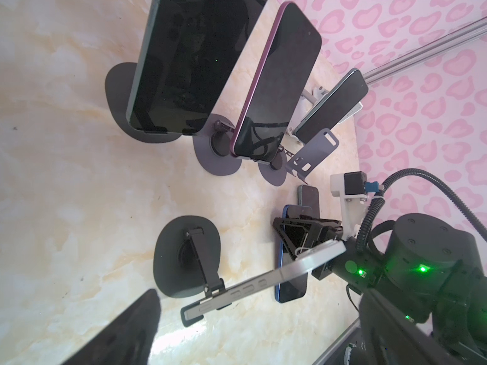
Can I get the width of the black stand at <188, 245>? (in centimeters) 7.8
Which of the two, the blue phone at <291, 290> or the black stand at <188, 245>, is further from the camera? blue phone
